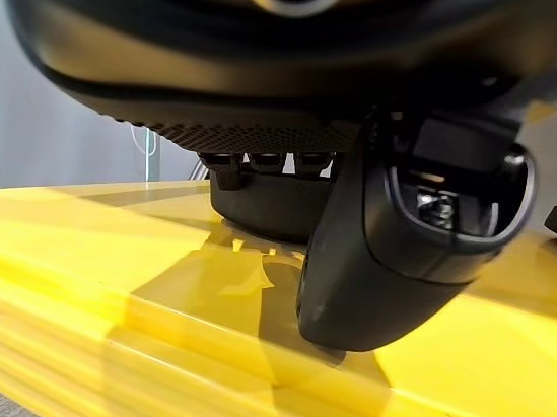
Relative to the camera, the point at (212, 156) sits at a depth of 137 mm.
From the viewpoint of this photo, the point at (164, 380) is 83 mm away.
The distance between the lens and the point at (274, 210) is 187 mm.
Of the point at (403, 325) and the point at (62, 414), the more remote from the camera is the point at (62, 414).
